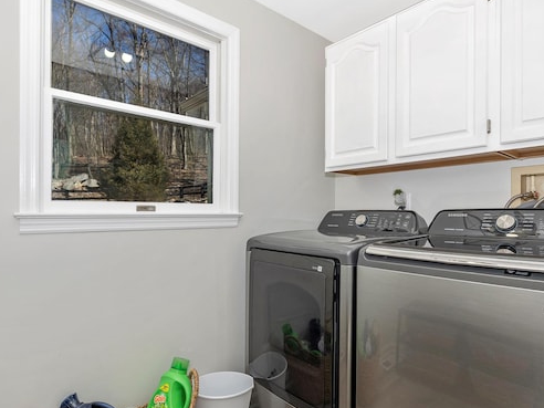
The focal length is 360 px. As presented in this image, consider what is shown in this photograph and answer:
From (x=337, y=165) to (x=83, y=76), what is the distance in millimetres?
1397

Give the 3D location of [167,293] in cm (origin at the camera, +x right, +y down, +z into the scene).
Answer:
(-51, 44, 175)

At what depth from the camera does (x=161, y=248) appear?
1748 millimetres

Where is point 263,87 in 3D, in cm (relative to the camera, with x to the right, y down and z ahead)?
(-5, -69, 220)

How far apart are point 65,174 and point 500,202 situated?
210 centimetres

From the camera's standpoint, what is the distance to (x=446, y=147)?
169 cm

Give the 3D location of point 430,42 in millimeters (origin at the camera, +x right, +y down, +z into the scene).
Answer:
(771, -778, 1753)

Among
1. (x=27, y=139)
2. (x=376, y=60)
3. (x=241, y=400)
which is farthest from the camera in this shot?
(x=376, y=60)

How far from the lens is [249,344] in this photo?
1.96m

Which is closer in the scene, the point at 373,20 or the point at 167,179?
the point at 167,179

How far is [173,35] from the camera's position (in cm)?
192

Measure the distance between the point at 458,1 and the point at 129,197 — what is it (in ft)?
5.85

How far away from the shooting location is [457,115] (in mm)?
1652

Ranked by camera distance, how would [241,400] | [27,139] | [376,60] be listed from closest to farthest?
[27,139], [241,400], [376,60]

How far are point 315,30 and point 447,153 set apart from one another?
52.5 inches

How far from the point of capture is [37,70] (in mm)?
1452

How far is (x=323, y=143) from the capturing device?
2552mm

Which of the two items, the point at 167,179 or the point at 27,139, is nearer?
the point at 27,139

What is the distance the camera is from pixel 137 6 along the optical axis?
177 cm

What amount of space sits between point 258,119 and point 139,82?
667mm

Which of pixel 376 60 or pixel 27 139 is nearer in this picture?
pixel 27 139

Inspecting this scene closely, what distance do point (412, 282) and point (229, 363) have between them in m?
1.21

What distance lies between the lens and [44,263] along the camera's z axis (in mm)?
1430
